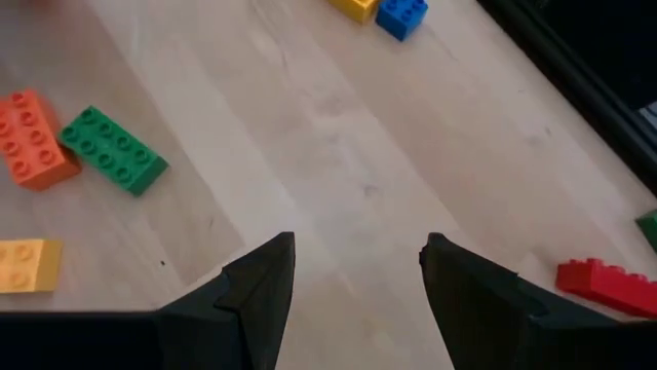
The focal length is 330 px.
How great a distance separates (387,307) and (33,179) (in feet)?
0.836

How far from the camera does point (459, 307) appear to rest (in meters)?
0.081

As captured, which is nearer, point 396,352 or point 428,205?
point 396,352

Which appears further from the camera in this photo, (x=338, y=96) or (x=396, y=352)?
(x=338, y=96)

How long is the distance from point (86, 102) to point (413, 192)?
26.2 centimetres

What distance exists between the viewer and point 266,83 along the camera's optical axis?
27.2 centimetres

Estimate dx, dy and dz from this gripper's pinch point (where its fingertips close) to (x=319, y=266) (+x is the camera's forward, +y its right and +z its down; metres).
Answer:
(0.128, -0.017, 0.038)

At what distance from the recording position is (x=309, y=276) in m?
0.235

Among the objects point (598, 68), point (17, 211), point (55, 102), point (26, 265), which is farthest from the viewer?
point (598, 68)

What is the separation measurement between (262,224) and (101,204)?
0.378ft

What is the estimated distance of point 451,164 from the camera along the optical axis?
0.881 ft

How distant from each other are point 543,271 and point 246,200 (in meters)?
0.231

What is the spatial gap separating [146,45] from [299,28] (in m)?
0.128

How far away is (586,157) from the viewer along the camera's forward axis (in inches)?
11.09

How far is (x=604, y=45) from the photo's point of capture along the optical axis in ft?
1.080

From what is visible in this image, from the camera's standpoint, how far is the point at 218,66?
27.3cm

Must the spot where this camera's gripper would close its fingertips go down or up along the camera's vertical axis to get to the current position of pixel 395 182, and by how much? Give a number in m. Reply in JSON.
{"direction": "up", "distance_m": 0.023}

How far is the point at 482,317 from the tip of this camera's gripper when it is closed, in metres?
0.045

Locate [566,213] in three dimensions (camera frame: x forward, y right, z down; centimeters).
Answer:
(26.6, 19.2, 2.0)

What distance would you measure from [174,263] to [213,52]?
0.562ft

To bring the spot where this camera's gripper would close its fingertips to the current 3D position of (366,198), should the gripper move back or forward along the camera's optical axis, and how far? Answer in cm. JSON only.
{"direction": "forward", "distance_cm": 14.5}

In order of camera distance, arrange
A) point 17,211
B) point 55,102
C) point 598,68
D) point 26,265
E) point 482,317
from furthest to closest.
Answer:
point 598,68, point 55,102, point 17,211, point 26,265, point 482,317

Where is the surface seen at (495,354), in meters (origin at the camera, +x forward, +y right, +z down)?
(0.067, 0.034, 0.034)

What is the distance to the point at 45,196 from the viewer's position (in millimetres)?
233

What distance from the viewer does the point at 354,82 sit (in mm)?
281

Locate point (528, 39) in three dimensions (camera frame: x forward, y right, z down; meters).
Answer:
(0.300, 0.182, -0.135)

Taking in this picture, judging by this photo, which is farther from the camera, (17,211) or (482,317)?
(17,211)
